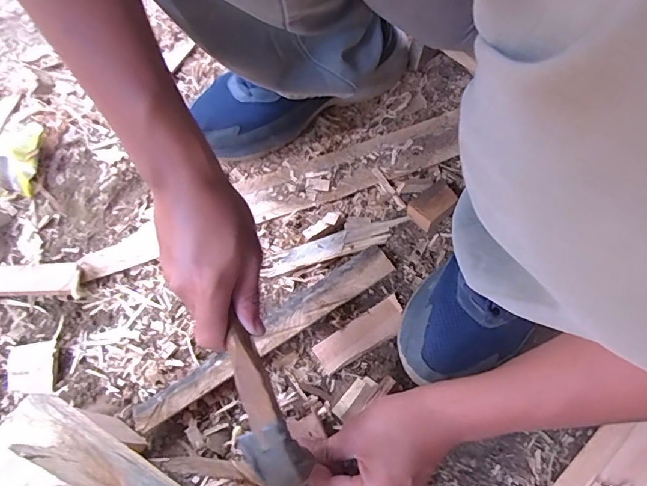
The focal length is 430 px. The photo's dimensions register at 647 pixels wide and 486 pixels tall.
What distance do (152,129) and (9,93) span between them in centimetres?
41.2

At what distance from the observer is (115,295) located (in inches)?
18.25

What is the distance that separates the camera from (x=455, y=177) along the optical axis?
1.661ft

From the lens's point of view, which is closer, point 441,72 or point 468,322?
point 468,322

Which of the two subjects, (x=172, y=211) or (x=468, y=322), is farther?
(x=468, y=322)

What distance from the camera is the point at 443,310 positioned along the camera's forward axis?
40.8 cm

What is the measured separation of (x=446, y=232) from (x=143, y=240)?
0.336 meters

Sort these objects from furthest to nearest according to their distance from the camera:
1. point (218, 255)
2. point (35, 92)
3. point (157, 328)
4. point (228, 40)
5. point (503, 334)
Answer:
point (35, 92)
point (157, 328)
point (503, 334)
point (228, 40)
point (218, 255)

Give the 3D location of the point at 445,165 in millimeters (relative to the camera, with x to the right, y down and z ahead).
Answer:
(148, -93, 520)

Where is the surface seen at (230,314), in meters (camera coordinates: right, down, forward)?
(-0.069, 0.054, 0.329)

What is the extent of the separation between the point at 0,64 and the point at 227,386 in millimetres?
521

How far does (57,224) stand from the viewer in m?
0.496

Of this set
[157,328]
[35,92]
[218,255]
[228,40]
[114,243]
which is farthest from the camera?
[35,92]

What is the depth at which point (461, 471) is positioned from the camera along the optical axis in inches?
15.46

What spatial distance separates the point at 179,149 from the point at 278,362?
0.754 feet

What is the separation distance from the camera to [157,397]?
1.335ft

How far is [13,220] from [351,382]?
0.415 m

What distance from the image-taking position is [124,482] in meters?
0.285

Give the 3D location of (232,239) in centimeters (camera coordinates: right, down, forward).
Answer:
(-6.6, -0.2, 32.1)

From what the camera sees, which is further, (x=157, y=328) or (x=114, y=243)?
(x=114, y=243)

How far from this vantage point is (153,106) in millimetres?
287

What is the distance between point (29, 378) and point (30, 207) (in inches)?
7.65

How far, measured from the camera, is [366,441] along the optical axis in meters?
0.335
